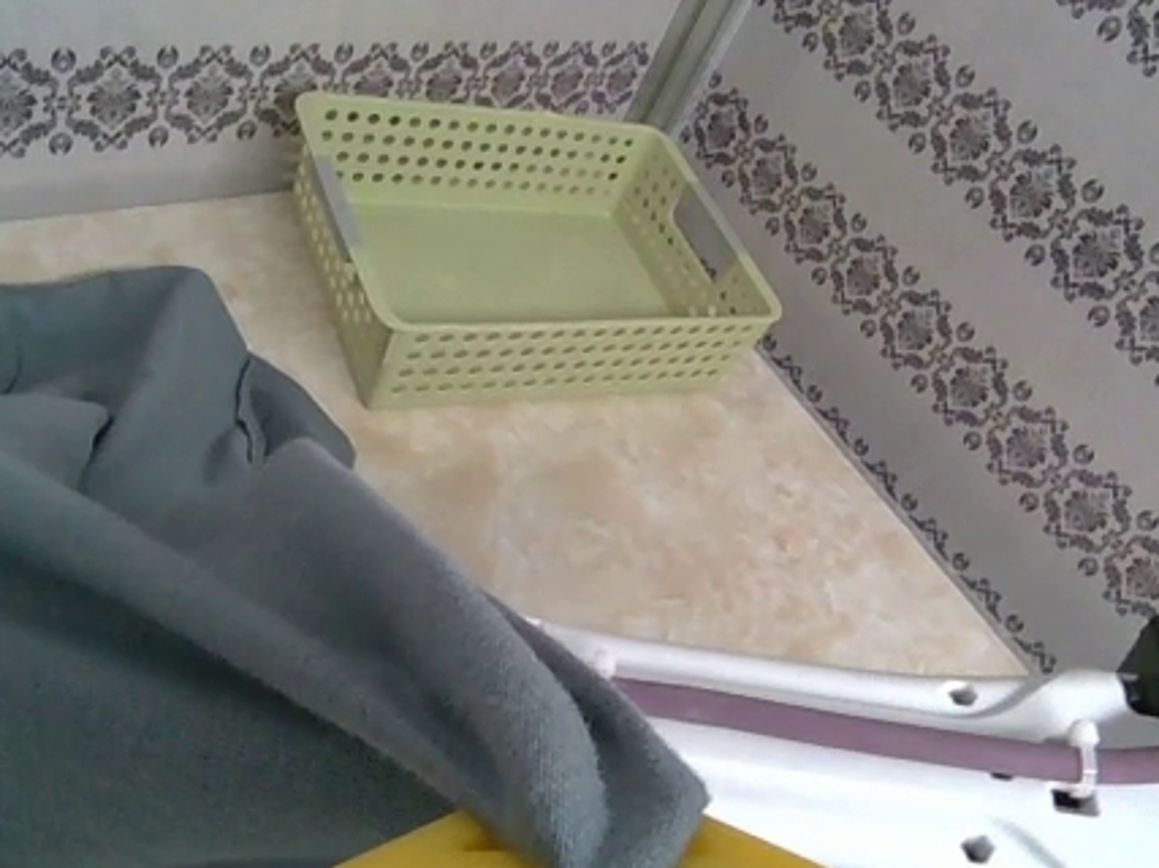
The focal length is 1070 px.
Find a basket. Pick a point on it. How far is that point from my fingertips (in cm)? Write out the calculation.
Where the fingertips would meet: at (585, 843), depth ≈ 9.4 cm
Basket: at (506, 253), depth ≈ 78.1 cm
Forward = object depth - fingertip depth = 78.1 - 9.4 = 68.7 cm
Right of the fingertips ≈ -5.2 cm
Down from the fingertips ≈ -18.1 cm
Total distance = sqrt(forward^2 + right^2 + down^2) = sqrt(68.7^2 + (-5.2)^2 + (-18.1)^2) = 71.2 cm
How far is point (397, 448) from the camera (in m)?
0.63
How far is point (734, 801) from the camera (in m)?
0.20
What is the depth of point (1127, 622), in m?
0.73
